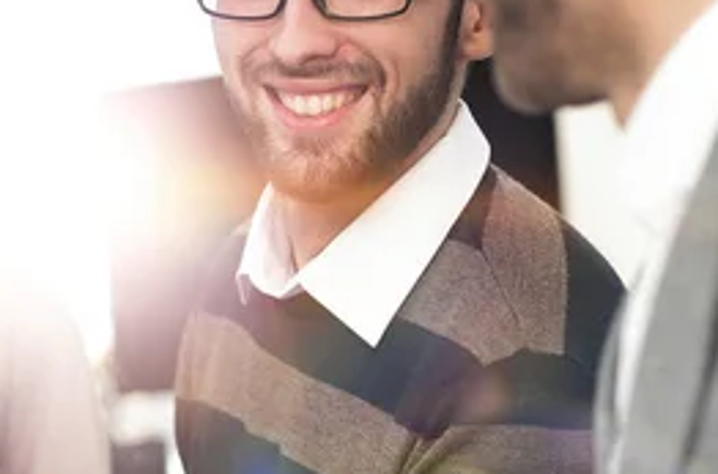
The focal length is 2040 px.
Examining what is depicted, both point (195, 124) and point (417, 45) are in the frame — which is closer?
point (417, 45)

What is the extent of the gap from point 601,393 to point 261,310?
26.8 inches

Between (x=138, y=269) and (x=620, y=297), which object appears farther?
(x=138, y=269)

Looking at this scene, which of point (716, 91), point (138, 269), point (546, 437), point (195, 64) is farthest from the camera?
point (195, 64)

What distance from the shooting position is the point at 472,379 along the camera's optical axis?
1.43 metres

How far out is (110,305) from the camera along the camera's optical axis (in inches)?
106

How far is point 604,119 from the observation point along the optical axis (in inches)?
148

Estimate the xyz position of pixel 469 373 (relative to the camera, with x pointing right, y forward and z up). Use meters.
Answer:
(0.08, 1.44, -0.10)

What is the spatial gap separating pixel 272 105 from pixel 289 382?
8.7 inches

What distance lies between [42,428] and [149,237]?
0.99m

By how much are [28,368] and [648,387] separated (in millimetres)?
958

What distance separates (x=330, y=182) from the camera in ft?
5.29

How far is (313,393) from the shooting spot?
155 cm

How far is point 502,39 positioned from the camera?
1.02 metres

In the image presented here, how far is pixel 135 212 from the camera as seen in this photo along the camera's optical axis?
2.72 metres

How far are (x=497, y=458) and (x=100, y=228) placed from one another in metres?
1.61

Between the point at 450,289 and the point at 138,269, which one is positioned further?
the point at 138,269

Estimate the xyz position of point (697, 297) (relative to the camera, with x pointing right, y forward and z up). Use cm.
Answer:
(14, 85, -3)

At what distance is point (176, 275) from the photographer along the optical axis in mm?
2666

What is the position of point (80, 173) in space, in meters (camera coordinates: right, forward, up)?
(-0.43, 3.17, 0.10)

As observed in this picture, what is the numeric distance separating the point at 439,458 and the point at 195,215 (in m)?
1.30

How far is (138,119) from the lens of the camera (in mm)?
2886

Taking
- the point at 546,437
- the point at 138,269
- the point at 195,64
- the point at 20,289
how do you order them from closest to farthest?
the point at 546,437, the point at 20,289, the point at 138,269, the point at 195,64
